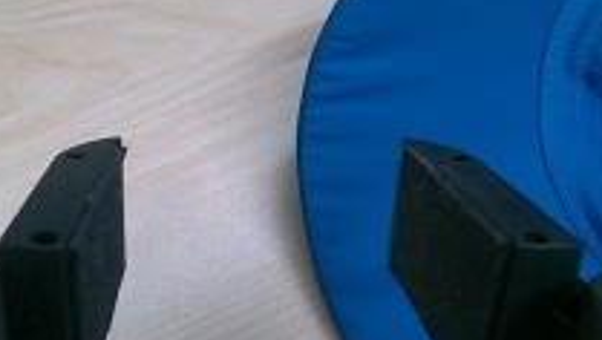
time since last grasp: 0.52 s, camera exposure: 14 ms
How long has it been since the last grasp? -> It has been 0.52 s since the last grasp.
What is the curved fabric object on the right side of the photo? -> It looks like a blue hat with a wide brim.
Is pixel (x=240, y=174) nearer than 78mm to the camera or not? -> no
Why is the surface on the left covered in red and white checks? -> It isn't; it's pale wood grain.
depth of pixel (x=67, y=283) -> 71mm
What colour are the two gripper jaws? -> Black
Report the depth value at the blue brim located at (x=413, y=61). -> 159mm
